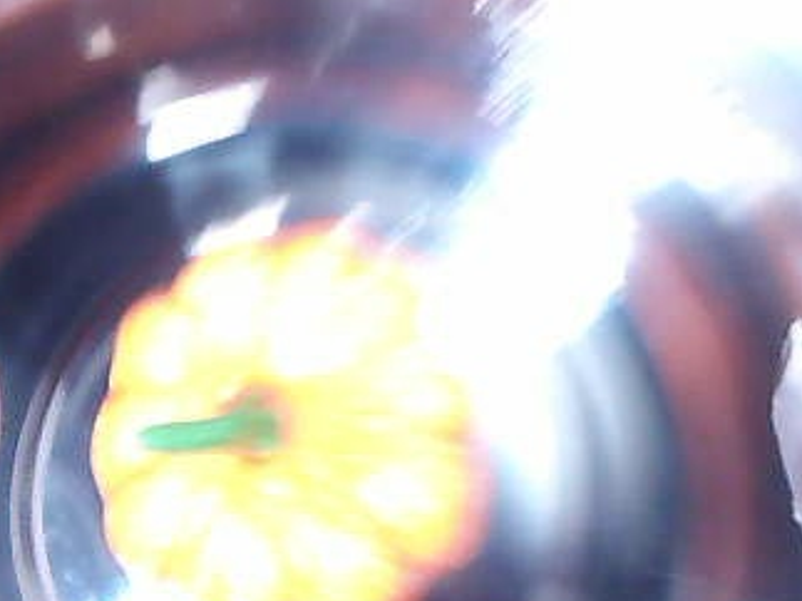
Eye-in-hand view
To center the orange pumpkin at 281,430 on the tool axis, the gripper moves 1.9 centimeters to the left and 4.8 centimeters down.
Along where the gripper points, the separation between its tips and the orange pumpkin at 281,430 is 5.5 centimeters.
